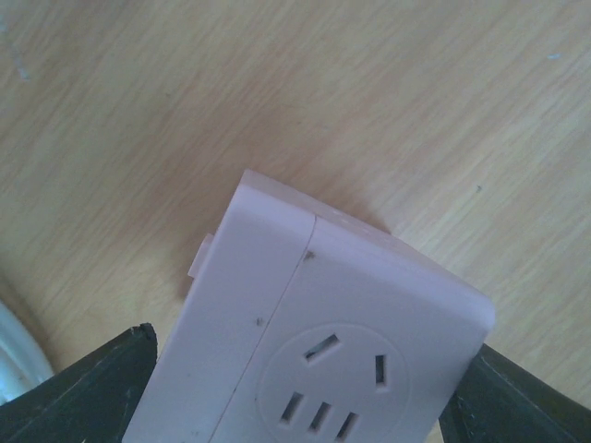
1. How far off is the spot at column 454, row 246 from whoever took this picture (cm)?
about 13 cm
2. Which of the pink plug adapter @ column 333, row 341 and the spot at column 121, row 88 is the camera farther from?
the spot at column 121, row 88
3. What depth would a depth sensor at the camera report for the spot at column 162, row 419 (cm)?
about 7 cm
